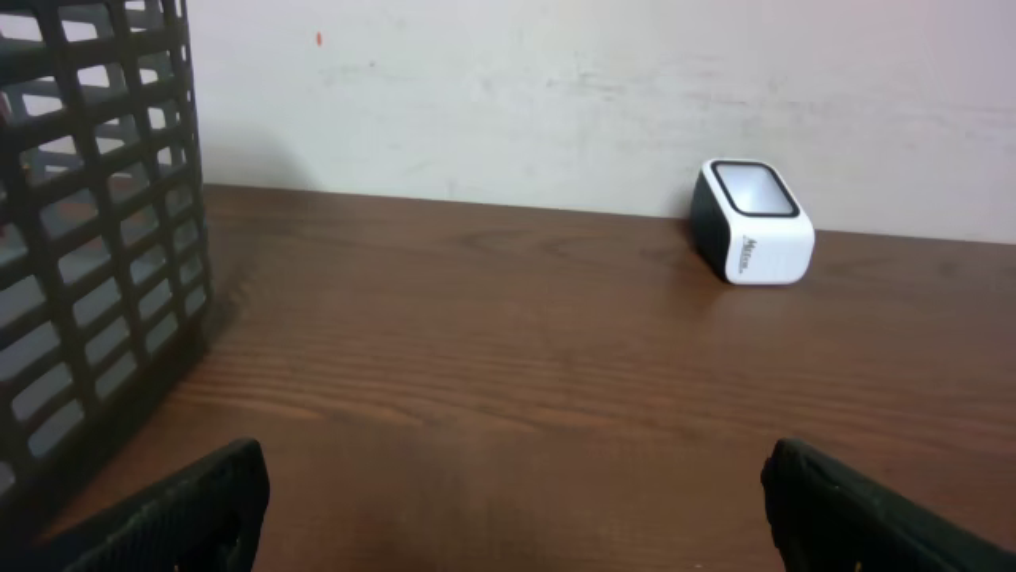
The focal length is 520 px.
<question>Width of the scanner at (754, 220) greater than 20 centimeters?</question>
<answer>No</answer>
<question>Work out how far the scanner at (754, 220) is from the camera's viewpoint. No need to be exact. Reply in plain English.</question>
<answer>The camera is separated from the scanner at (754, 220) by 46 centimeters.</answer>
